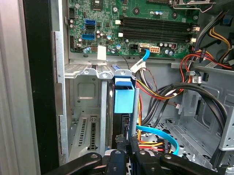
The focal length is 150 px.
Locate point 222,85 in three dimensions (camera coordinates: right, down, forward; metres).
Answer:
(0.167, -0.006, 0.226)

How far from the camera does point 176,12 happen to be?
272 millimetres

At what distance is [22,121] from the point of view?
307mm

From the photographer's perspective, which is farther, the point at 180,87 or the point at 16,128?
the point at 16,128

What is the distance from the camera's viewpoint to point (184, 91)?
27.0cm

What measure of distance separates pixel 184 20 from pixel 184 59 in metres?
0.075

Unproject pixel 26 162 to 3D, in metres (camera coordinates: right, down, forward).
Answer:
(-0.211, 0.172, 0.335)

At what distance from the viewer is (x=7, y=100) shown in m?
0.292

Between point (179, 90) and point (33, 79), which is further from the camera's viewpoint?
point (179, 90)

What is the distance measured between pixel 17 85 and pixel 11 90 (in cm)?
1.6

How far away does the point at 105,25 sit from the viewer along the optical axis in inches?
10.28

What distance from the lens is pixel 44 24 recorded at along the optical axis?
0.111 m

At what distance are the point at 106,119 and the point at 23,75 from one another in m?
0.217

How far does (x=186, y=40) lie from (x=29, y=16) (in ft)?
0.886

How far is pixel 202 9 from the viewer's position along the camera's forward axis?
0.265 m

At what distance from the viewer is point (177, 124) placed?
1.090 feet

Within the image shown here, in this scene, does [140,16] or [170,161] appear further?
[140,16]
